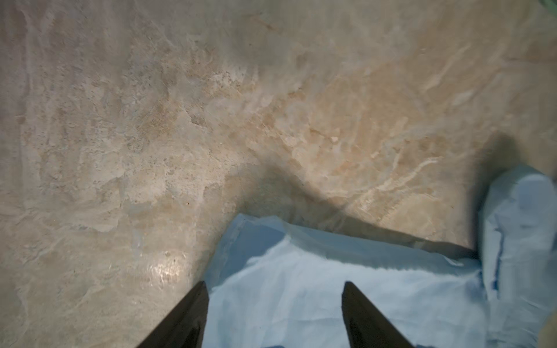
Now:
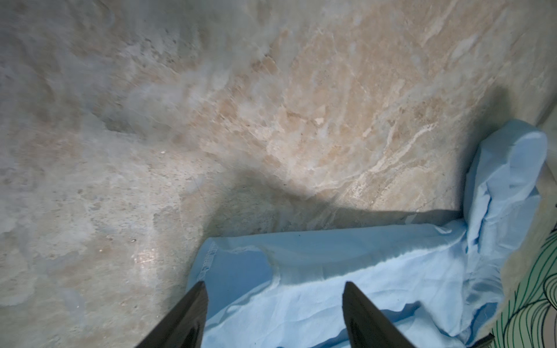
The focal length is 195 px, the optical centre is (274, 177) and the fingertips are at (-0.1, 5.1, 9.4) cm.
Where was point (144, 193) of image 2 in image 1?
[202, 169]
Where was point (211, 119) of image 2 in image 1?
[256, 126]
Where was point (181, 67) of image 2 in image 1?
[243, 90]
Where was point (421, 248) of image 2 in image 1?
[427, 270]
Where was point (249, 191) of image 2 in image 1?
[274, 184]
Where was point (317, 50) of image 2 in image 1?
[336, 89]
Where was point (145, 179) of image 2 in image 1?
[205, 159]
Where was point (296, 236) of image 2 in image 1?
[307, 229]
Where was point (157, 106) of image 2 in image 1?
[223, 112]
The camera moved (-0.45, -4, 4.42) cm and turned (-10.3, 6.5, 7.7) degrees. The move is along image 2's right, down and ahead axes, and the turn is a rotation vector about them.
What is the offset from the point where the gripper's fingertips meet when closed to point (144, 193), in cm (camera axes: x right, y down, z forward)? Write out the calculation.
Same point in image 1: (202, 169)
Lens distortion: small
Without the rotation = (202, 169) rotated by (10.3, -6.5, -7.7) degrees = (171, 144)
Disparity in y = 144 - 193 = -49 px
Pixels from centre = 144 - 177 = -33 px
Depth = (focal length * move down - pixels from centre * move ahead) / disparity = (195 * (-4) - (-33) * 4.42) / (-49) = (-780 - (-145.86)) / (-49) = -634.14 / (-49) = 12.9 cm
Right of the camera = (x - centre x) * depth / focal length = (144 - 274) * 12.9 / 195 = -8.6 cm
Down from the camera = (y - centre y) * depth / focal length = (193 - 177) * 12.9 / 195 = 1.1 cm
From the fingertips = (right, down, depth) - fingertips = (-8.6, 1.1, 12.9) - (-0.1, 5.1, 9.4) = (-8.5, -4.0, 3.5) cm
Would closing now pinch that exact spot? no
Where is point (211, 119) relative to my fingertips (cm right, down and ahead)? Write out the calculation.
Same point in image 1: (256, 126)
Lens distortion: small
Without the rotation = (256, 126) rotated by (10.3, -6.5, -7.7) degrees = (222, 90)
Disparity in y = 90 - 119 = -29 px
Pixels from centre = 90 - 177 = -87 px
Depth = (focal length * move down - pixels from centre * move ahead) / disparity = (195 * (-4) - (-87) * 4.42) / (-29) = (-780 - (-384.54)) / (-29) = -395.46 / (-29) = 13.6 cm
Right of the camera ≈ -4.4 cm
Down from the camera ≈ -3.7 cm
From the fingertips = (right, down, depth) - fingertips = (-4.4, -3.7, 13.6) - (-0.1, 5.1, 9.4) = (-4.3, -8.8, 4.2) cm
Would closing now pinch that exact spot? no
